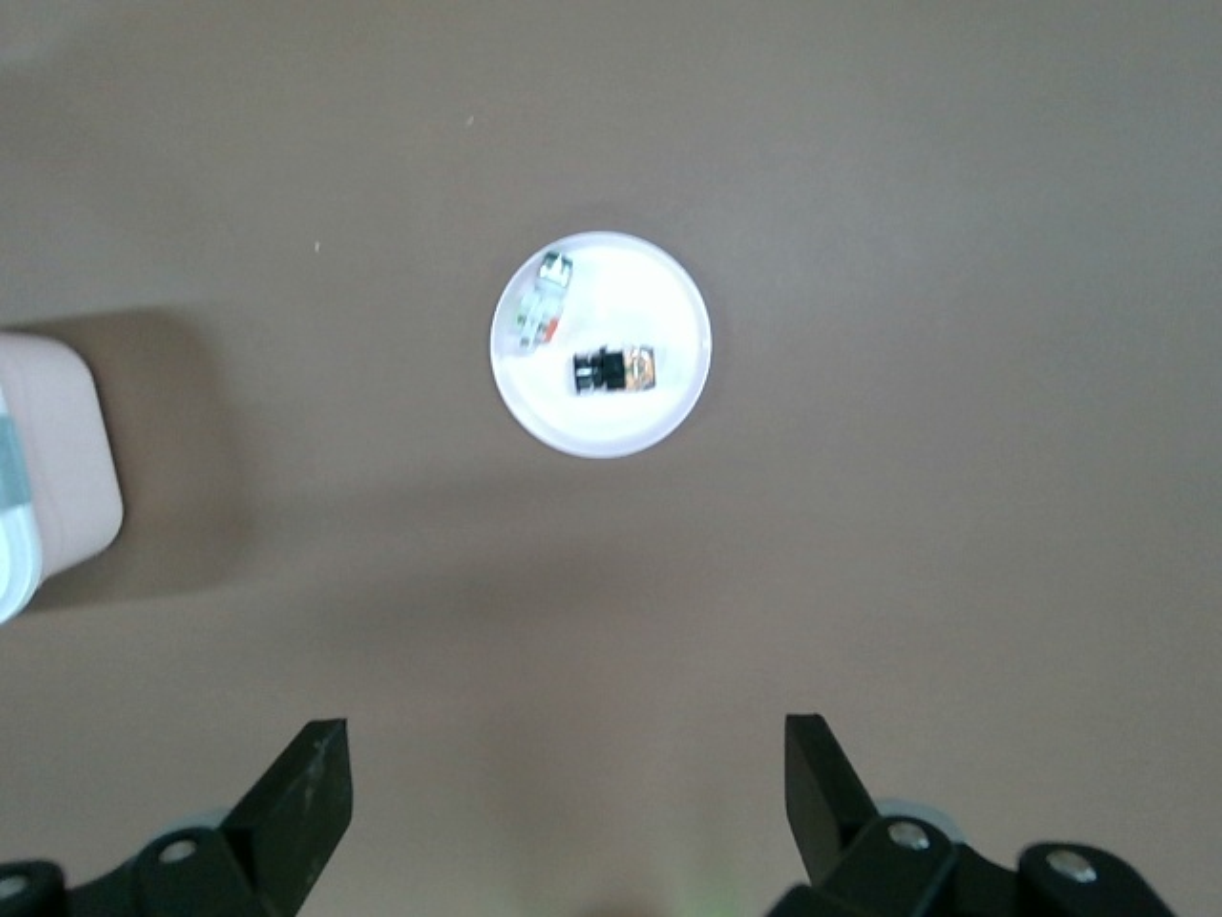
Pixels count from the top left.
Would a ruler show the plate at [631, 297] as wider than 120mm?
yes
What is the distance between the camera and the plate at [631, 297]?
621mm
